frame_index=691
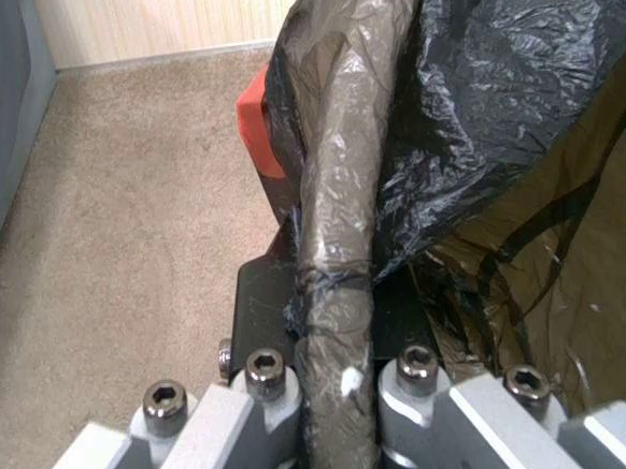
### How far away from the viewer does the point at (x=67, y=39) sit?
941 mm

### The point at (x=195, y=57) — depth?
986 mm

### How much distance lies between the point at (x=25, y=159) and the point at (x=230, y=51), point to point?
392 mm

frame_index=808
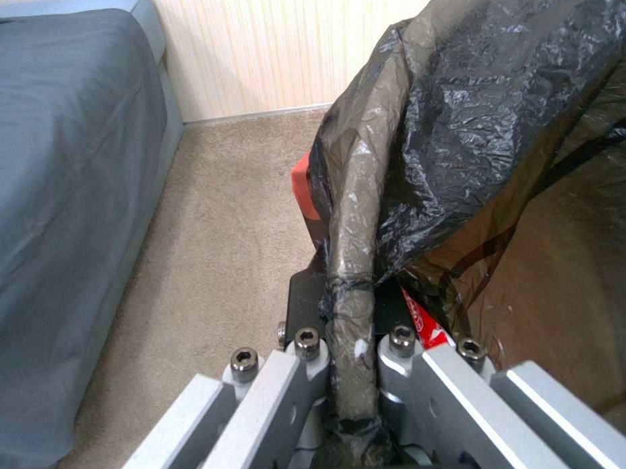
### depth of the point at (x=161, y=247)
732 mm

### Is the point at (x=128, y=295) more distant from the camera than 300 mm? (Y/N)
Y

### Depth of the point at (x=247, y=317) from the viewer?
615 mm

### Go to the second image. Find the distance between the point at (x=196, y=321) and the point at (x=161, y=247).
189 mm

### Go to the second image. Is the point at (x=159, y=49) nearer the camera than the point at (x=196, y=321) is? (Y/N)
N

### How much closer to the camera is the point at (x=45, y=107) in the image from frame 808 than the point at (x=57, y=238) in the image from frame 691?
264 mm

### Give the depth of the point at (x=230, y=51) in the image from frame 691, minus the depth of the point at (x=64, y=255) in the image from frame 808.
533 mm

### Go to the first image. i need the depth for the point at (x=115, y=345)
653 mm

